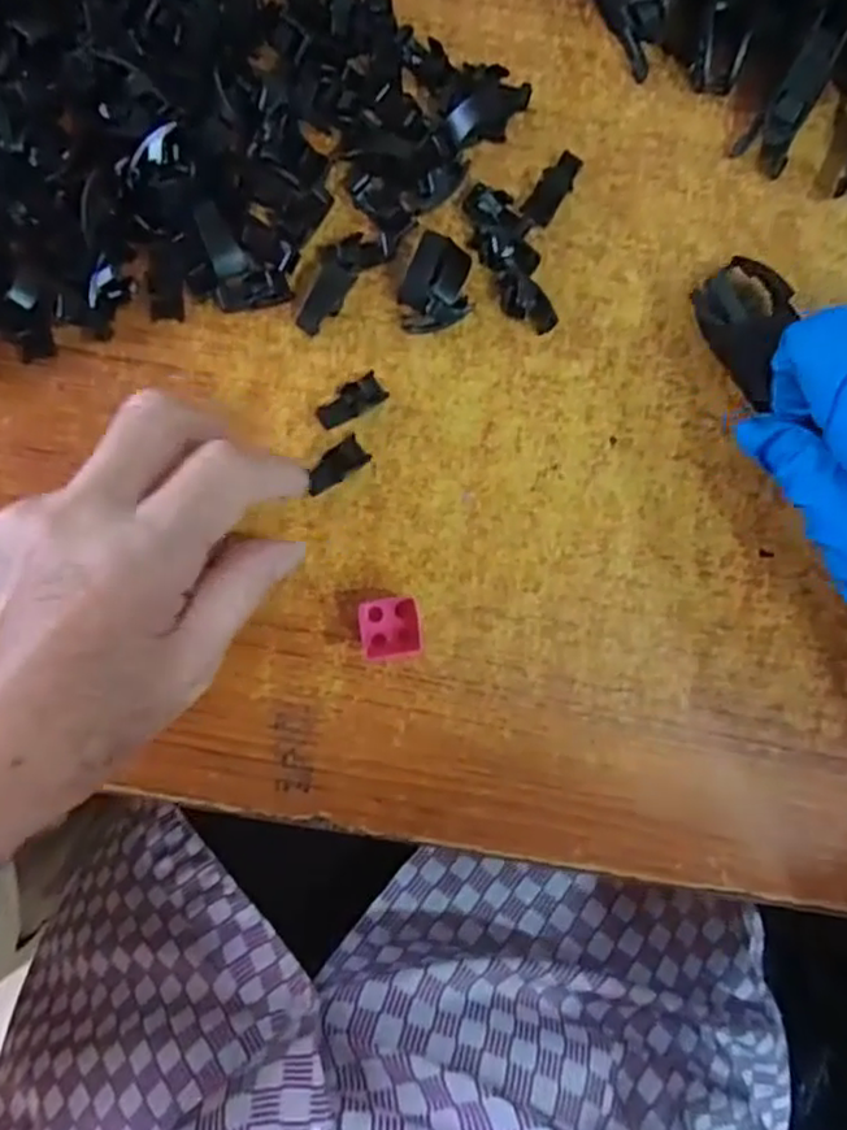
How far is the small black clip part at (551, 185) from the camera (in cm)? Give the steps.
Edges: (574, 154), (528, 224)
Physical span: about 3.1 cm
Apparent span = sqrt((574 - 528)^2 + (224 - 154)^2) = 84 px
Focal length: about 780 px
Distance from the camera = focal length * physical span / apparent span = 780 * 3.1 / 84 = 28.8 cm
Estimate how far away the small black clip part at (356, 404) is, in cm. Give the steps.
Edges: (318, 421), (380, 383)
Physical span: about 2.7 cm
Apparent span = sqrt((380 - 318)^2 + (421 - 383)^2) = 73 px
Distance from the camera = focal length * physical span / apparent span = 780 * 2.7 / 73 = 28.8 cm
